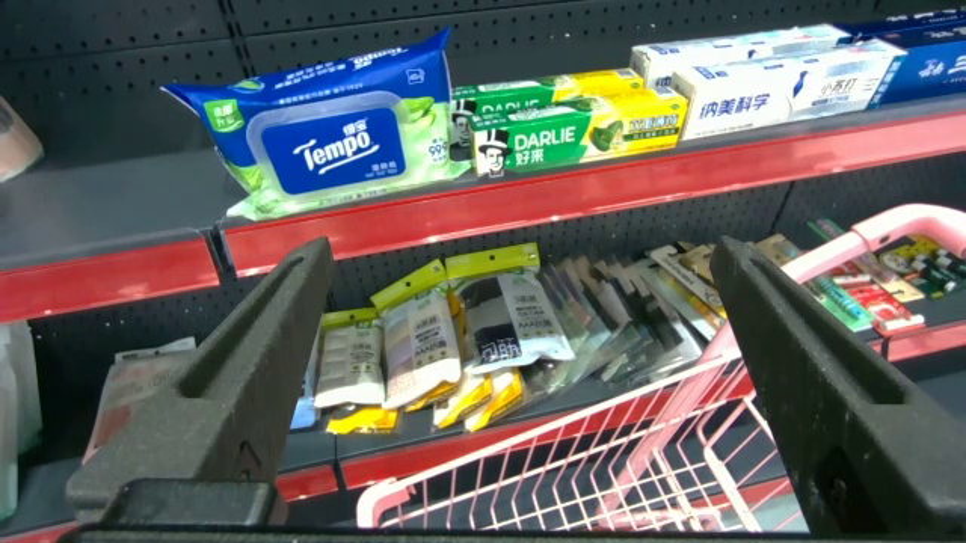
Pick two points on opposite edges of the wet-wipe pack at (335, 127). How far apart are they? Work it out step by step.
Actual span ≈ 17.4 cm
Endpoints: (218, 151), (448, 106)
Span in pixels = sqrt((448 - 218)^2 + (151 - 106)^2) = 234 px
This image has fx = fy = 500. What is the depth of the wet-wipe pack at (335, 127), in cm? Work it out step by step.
Distance = focal length * actual span / span in pixels = 500 * 17.4 / 234 = 37.2 cm
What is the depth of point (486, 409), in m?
0.742
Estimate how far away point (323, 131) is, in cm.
36.8
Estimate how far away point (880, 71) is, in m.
0.490
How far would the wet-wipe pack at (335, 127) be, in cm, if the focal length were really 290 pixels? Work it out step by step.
Distance = focal length * actual span / span in pixels = 290 * 17.4 / 234 = 21.6 cm
